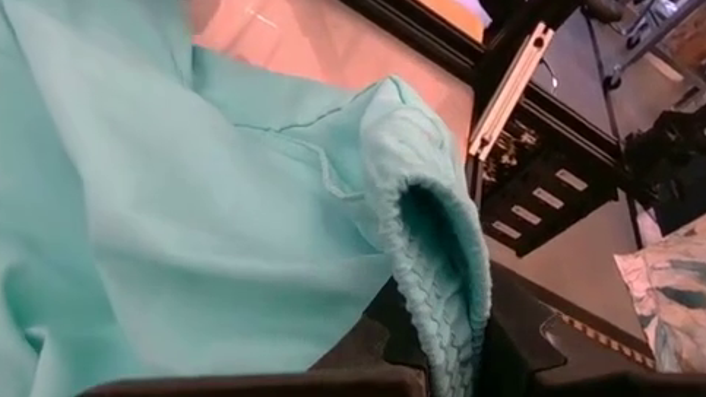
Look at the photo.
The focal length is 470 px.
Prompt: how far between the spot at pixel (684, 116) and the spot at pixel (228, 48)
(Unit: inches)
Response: Estimated: 19 in.

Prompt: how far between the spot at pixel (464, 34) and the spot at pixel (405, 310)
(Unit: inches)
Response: Estimated: 21 in.

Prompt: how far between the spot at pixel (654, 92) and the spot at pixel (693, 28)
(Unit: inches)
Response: Estimated: 19 in.

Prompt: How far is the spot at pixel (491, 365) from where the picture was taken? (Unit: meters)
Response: The camera is 0.07 m from the spot at pixel (491, 365).

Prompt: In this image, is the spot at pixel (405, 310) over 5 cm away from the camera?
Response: Yes.

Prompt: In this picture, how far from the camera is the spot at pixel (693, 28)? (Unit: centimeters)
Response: Depth: 285 cm.

